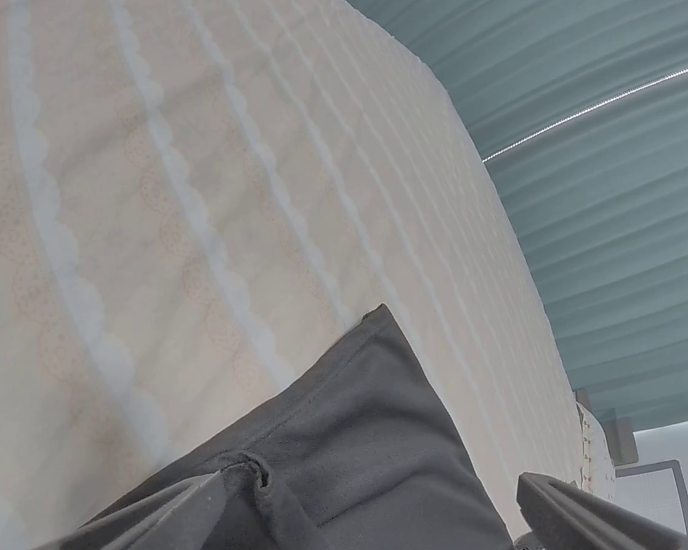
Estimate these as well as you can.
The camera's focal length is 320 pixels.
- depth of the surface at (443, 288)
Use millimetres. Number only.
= 397
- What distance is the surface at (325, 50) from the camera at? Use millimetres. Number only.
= 414
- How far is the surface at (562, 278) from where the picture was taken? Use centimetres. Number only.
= 137.2
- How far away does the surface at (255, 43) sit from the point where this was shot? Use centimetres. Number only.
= 29.2
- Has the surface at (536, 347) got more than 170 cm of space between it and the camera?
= no
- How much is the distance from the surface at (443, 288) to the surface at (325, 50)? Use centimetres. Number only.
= 37.1
